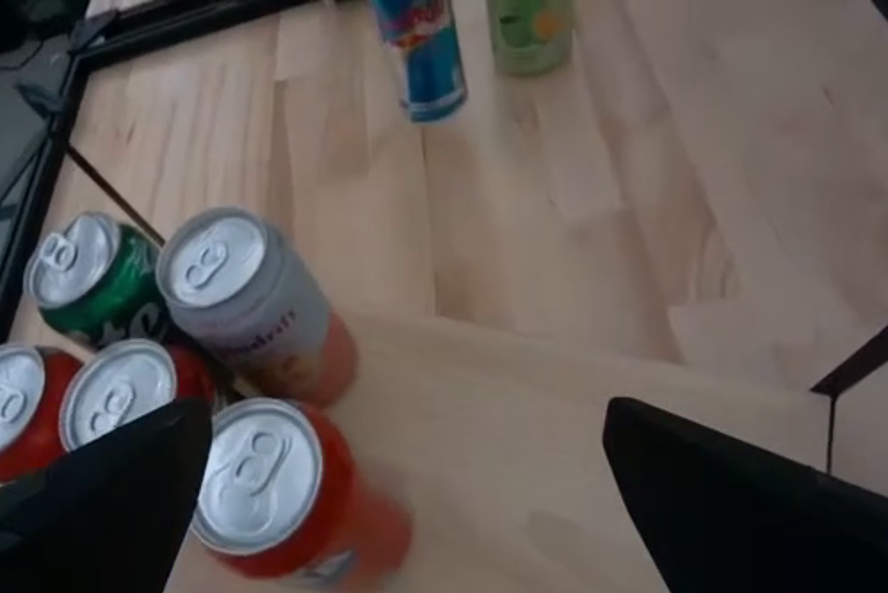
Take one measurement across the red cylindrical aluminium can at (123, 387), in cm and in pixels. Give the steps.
True size ≈ 6.2 cm
Edge pixels: (60, 405), (204, 365)
Size in pixels = √((204 − 60)² + (405 − 365)²) = 149 px
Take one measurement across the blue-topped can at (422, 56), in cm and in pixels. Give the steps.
True size ≈ 4.8 cm
Edge pixels: (393, 62), (458, 49)
Size in pixels = √((458 − 393)² + (62 − 49)²) = 66 px
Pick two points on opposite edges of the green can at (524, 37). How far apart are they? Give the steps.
True size ≈ 6.1 cm
Edge pixels: (492, 37), (570, 37)
Size in pixels = 570 − 492 = 78 px
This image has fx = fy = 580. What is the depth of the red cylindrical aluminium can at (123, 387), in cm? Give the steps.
Depth = focal length × true size ÷ size in pixels = 580 × 6.2 ÷ 149 = 24.1 cm
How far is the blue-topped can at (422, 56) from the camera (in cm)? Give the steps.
Depth = focal length × true size ÷ size in pixels = 580 × 4.8 ÷ 66 = 42.2 cm
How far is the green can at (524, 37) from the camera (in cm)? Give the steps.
Depth = focal length × true size ÷ size in pixels = 580 × 6.1 ÷ 78 = 45.4 cm
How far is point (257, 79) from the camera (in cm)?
59.6
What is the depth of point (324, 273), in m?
0.45
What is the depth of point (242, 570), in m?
0.20
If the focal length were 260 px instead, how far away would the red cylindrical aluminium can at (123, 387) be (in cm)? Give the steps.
Depth = focal length × true size ÷ size in pixels = 260 × 6.2 ÷ 149 = 10.8 cm
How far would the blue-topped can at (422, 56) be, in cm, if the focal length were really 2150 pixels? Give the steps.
Depth = focal length × true size ÷ size in pixels = 2150 × 4.8 ÷ 66 = 156.4 cm
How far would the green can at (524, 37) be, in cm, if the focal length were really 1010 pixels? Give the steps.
Depth = focal length × true size ÷ size in pixels = 1010 × 6.1 ÷ 78 = 79.0 cm
